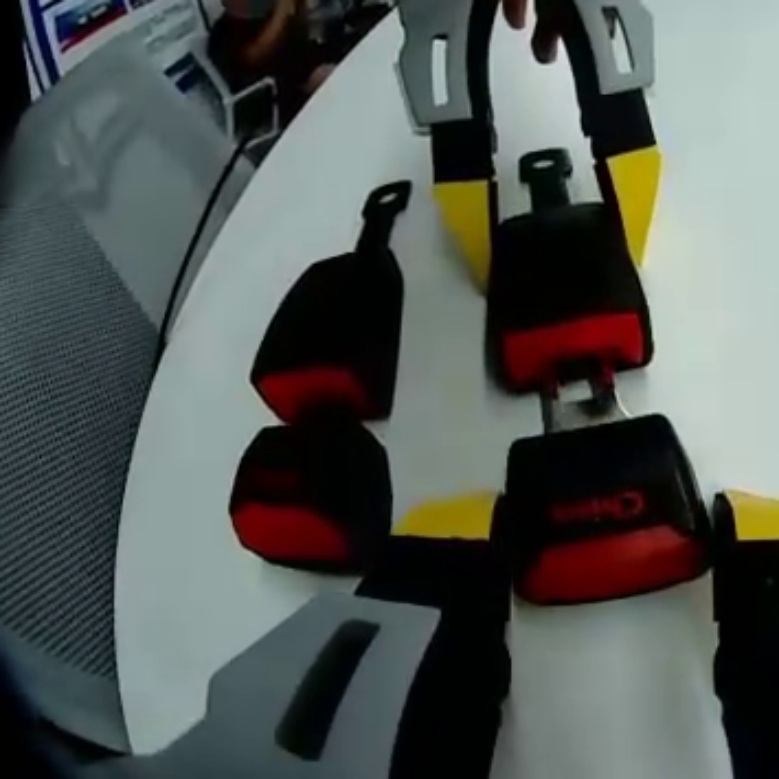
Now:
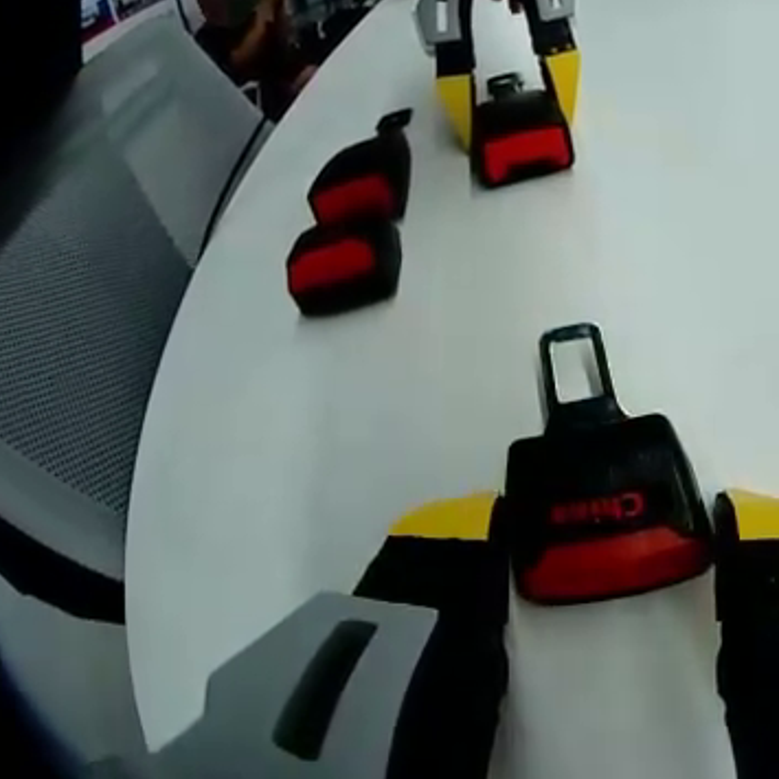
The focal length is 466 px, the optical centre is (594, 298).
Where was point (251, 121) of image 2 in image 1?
[221, 164]
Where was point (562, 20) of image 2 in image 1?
[635, 93]
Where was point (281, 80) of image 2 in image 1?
[298, 81]
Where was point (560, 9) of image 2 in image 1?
[631, 74]
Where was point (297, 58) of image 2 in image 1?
[317, 55]
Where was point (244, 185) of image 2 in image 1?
[209, 263]
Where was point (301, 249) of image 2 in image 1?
[244, 491]
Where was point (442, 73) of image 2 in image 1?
[442, 174]
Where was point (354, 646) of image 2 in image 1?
on the gripper
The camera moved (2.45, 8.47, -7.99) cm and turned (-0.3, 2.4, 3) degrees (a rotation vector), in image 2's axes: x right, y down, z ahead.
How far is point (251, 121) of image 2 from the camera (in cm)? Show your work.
Match in image 1: (221, 164)
Lens distortion: too large to triangulate
Depth by eye ≈ 35.2 cm
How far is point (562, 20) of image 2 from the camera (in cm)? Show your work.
Match in image 1: (635, 93)
Lens distortion: too large to triangulate
Depth by eye ≈ 24.0 cm
